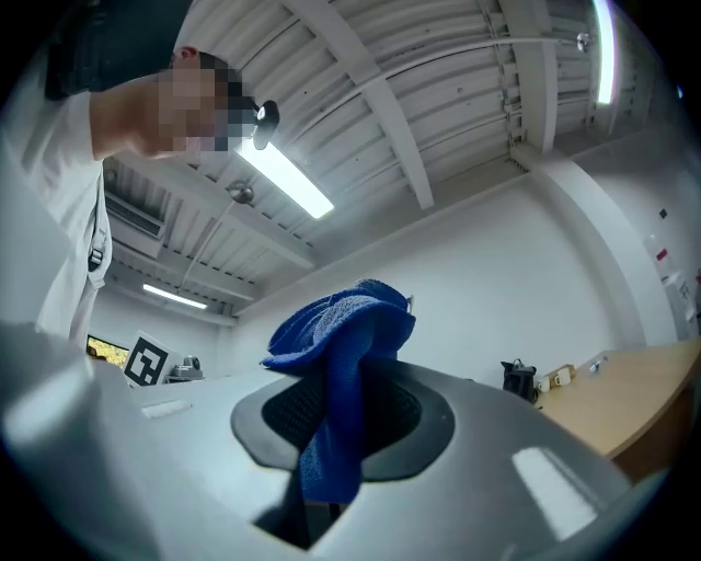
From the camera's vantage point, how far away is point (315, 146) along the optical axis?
1.212m

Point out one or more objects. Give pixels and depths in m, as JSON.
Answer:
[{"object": "cloth", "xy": [341, 362], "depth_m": 0.089}]

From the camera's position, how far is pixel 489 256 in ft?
3.781

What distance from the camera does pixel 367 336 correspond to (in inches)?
3.75

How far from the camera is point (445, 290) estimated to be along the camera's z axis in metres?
1.269

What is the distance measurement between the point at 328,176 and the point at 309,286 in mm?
1328

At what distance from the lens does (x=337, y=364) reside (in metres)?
0.088

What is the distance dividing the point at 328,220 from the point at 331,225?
0.079 metres

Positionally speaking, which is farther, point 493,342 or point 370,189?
point 370,189

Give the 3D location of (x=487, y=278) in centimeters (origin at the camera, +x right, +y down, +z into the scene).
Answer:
(109.0, 0.8, 110.7)

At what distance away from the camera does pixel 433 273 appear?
138.1 centimetres

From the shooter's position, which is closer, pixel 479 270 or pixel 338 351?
pixel 338 351

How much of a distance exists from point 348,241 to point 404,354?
54.86 inches

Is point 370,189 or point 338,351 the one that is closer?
point 338,351

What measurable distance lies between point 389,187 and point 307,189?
3.338ft

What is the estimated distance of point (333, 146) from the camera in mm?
1235

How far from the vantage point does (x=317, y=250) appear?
2.248 m

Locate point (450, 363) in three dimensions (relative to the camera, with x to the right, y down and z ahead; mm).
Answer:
(732, 633, 1040)
